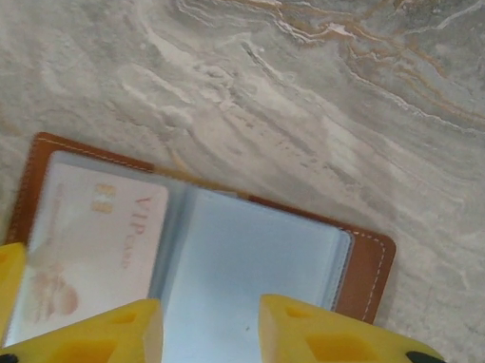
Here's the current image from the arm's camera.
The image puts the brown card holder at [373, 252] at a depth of 14 centimeters.
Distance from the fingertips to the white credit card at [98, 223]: 8 centimeters.
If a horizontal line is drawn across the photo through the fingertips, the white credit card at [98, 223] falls above it.
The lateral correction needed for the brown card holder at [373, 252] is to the right.
